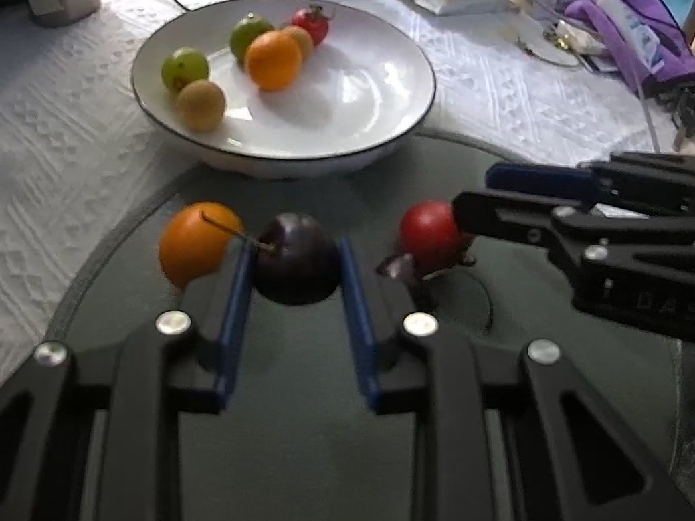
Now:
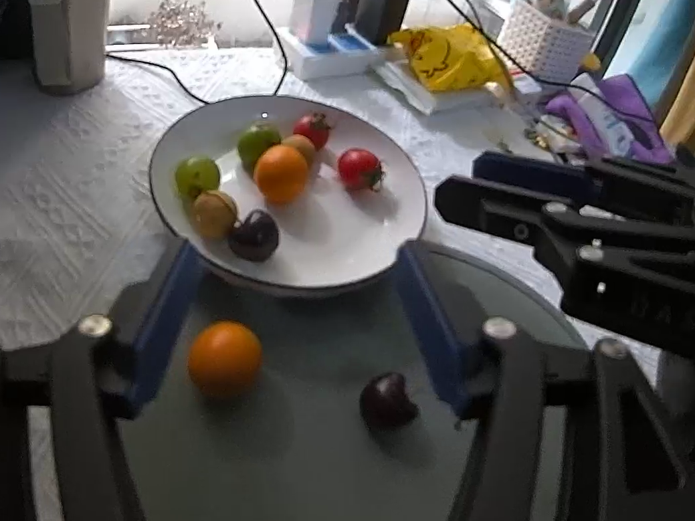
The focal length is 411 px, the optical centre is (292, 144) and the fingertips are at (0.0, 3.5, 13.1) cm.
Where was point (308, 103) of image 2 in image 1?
[303, 0]
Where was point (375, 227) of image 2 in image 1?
[378, 104]
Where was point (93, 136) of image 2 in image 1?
[86, 54]
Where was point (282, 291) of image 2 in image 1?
[273, 169]
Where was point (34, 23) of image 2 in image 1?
out of view
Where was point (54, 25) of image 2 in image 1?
out of view
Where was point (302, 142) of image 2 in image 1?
[296, 32]
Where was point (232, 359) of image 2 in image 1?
[203, 240]
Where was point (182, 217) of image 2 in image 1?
[168, 110]
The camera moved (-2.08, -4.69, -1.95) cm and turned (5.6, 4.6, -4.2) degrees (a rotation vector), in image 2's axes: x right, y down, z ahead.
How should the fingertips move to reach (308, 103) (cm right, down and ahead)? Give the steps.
Match in image 1: (303, 0)
Lens distortion: too large to triangulate
Estimated depth ≈ 32.9 cm
Right of the camera = (x − centre x) × depth ÷ focal length = (308 − 292) × 32.9 ÷ 411 = 1.3 cm
Down from the camera = (y − centre y) × depth ÷ focal length = (103 − 144) × 32.9 ÷ 411 = -3.3 cm
Offset = (right, down, depth) − fingertips = (1.3, -3.3, 32.9) − (0.0, 3.5, 13.1) = (1.3, -6.8, 19.8) cm
Between the fingers? no
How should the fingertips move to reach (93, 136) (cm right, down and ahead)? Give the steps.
Match in image 1: (86, 54)
Lens distortion: too large to triangulate
Estimated depth ≈ 29.1 cm
Right of the camera ≈ -15.4 cm
Down from the camera ≈ -0.7 cm
Offset = (right, down, depth) − fingertips = (-15.4, -0.7, 29.1) − (0.0, 3.5, 13.1) = (-15.4, -4.2, 16.0) cm
Between the fingers? no
